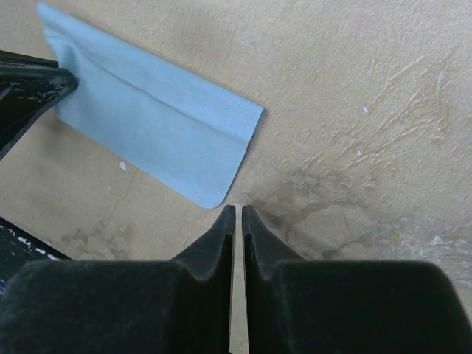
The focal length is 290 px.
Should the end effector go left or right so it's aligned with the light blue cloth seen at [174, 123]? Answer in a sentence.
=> Horizontally, the light blue cloth seen at [174, 123] is offset from the gripper to the left.
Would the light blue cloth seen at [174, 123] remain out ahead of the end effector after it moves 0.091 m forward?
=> No.
